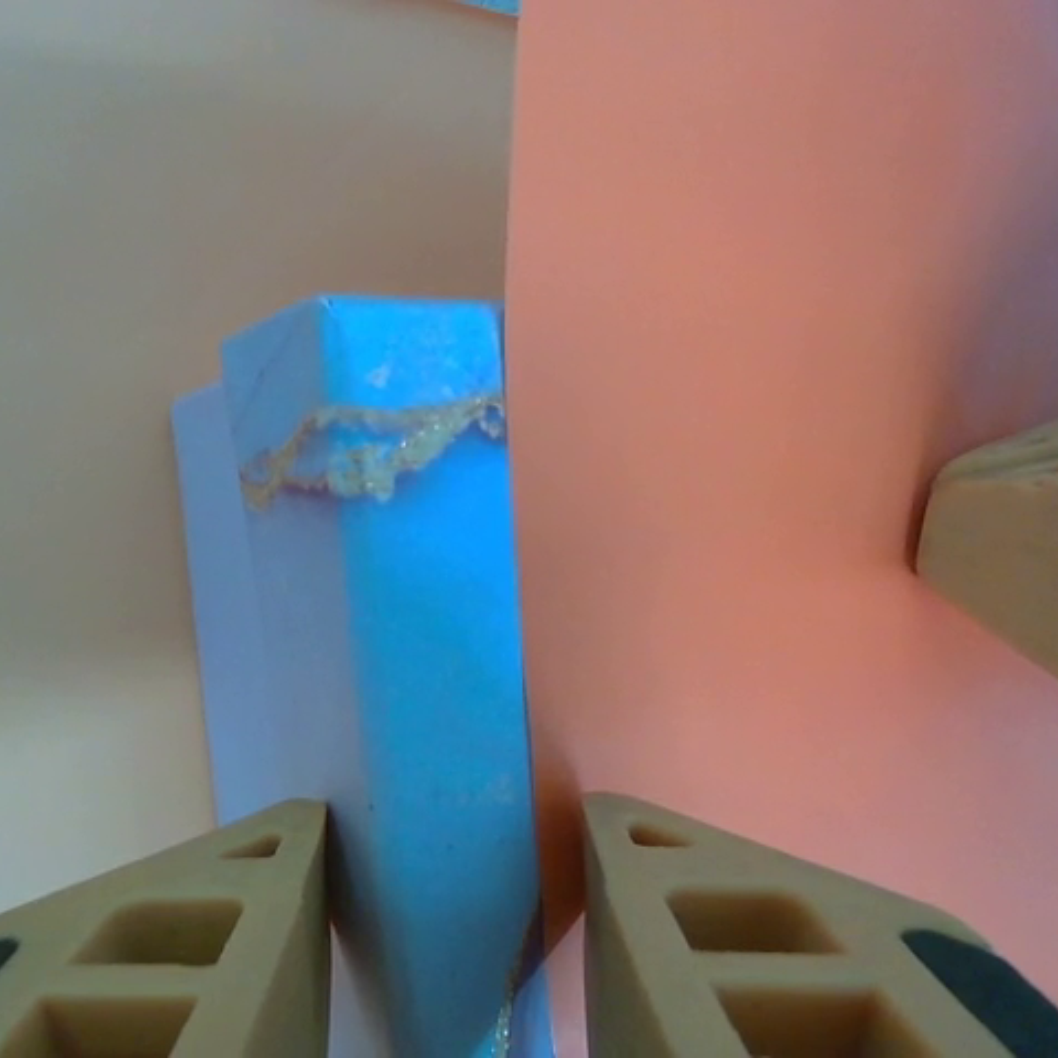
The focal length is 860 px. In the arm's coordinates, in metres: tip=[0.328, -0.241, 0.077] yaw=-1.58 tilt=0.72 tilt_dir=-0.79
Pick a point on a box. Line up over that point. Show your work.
Box: pixel (408, 662)
Going straight down, the gripper lands at: (450, 837)
Gap right in the picture ~ -0.013 m
Gap up in the picture ~ 0.022 m
Picture right, in the arm's axes = (cos(yaw), sin(yaw)) = (cos(-1.58), sin(-1.58)) = (-0.009, -1.000)
Picture up, in the arm's axes = (-sin(yaw), cos(yaw)) = (1.000, -0.009)
Move = gap right * picture right + gap up * picture up = -0.013 * (-0.009, -1.000) + 0.022 * (1.000, -0.009) = (0.022, 0.013) m
Target = tip + move = (0.328, -0.241) + (0.022, 0.013) = (0.350, -0.228) m
Length of the move = sqrt(0.022**2 + 0.013**2) = 0.026 m
Lined up already (within 0.02 m)? 0.026 >= 0.02, so no
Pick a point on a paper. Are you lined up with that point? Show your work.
Paper: pixel (783, 441)
Going straight down, the gripper lands at: (450, 837)
Gap right in the picture ~ 0.038 m
Gap up in the picture ~ 0.045 m
Picture right, in the arm's axes = (cos(yaw), sin(yaw)) = (cos(-1.58), sin(-1.58)) = (-0.009, -1.000)
Picture up, in the arm's axes = (-sin(yaw), cos(yaw)) = (1.000, -0.009)
Move = gap right * picture right + gap up * picture up = 0.038 * (-0.009, -1.000) + 0.045 * (1.000, -0.009) = (0.045, -0.038) m
Target = tip + move = (0.328, -0.241) + (0.045, -0.038) = (0.373, -0.279) m
Length of the move = sqrt(0.045**2 + (-0.038)**2) = 0.059 m
Lined up (within 0.02 m)? 0.059 >= 0.02, so no
